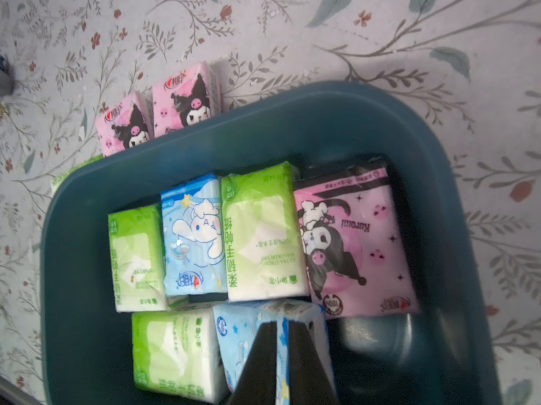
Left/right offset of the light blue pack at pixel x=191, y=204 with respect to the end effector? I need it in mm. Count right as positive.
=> -63
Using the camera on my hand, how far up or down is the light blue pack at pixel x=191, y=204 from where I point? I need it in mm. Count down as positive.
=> -14
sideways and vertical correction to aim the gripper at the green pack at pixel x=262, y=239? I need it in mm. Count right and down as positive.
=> -12, -7
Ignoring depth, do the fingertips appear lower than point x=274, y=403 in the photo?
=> no
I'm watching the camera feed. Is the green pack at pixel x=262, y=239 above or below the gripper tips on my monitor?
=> above
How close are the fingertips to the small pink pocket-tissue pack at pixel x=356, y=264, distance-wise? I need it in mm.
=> 49
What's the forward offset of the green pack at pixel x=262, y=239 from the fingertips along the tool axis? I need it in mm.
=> 53
